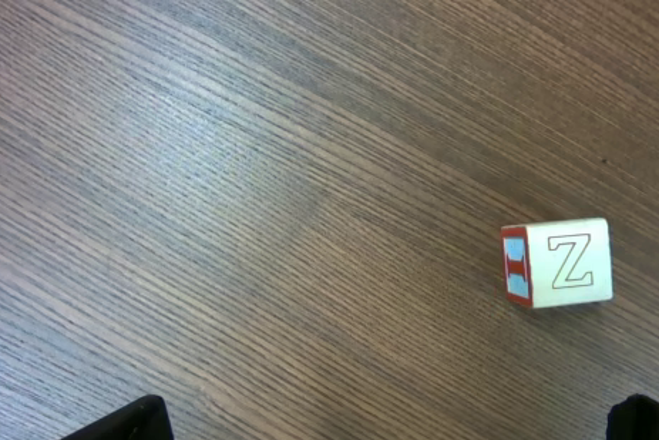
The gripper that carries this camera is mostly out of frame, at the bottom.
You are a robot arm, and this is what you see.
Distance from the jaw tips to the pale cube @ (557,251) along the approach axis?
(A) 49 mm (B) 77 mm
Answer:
(B)
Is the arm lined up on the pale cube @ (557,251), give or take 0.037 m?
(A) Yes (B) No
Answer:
(B)
